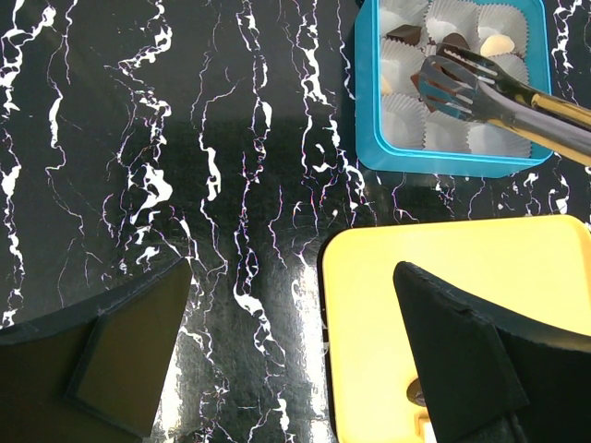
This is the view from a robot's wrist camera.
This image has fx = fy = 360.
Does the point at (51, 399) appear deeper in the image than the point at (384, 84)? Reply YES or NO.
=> NO
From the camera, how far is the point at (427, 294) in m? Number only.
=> 0.117
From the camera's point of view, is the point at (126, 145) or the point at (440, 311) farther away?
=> point at (126, 145)
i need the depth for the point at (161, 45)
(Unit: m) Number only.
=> 0.354
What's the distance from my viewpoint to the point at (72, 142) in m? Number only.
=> 0.329
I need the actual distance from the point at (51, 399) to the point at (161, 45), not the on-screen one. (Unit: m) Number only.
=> 0.368
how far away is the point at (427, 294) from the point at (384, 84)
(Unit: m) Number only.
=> 0.312
